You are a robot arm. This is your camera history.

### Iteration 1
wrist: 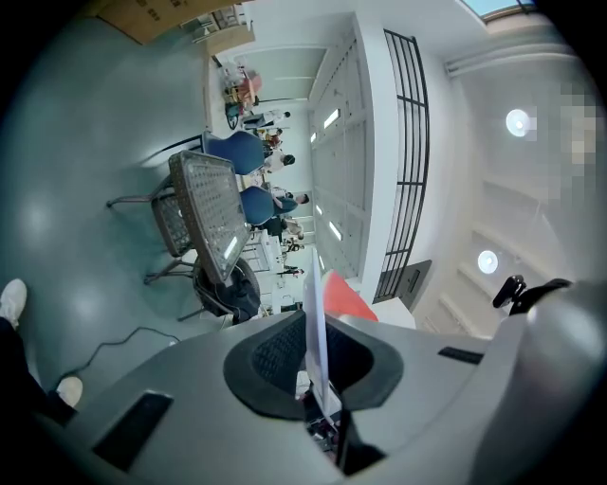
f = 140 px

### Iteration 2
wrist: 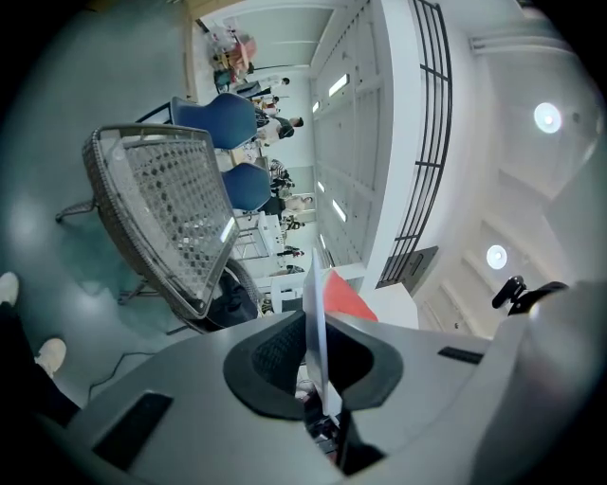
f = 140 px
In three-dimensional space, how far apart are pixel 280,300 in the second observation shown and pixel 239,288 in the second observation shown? Just about 1.0 m.
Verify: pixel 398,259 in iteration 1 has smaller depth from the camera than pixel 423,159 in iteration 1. No
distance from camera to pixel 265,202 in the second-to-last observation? 1.6 m.
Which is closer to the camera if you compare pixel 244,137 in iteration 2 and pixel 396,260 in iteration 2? Should be pixel 244,137 in iteration 2.
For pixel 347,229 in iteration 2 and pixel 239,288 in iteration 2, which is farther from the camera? The farther one is pixel 347,229 in iteration 2.
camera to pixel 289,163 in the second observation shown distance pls Approximately 6.0 m.
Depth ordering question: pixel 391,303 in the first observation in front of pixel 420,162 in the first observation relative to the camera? No
